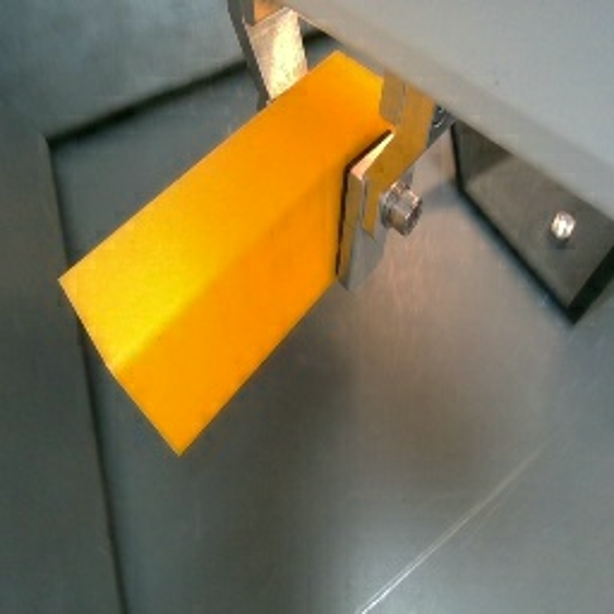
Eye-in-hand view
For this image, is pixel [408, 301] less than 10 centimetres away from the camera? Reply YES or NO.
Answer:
NO
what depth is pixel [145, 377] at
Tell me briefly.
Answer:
Pixel [145, 377] sits about 8.8 centimetres away.
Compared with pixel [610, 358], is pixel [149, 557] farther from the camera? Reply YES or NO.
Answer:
NO
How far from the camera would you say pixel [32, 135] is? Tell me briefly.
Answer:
Close to 22.0 centimetres.
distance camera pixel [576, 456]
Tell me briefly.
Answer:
15.1 centimetres.
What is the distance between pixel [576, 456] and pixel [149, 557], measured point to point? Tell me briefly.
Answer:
approx 17.0 centimetres
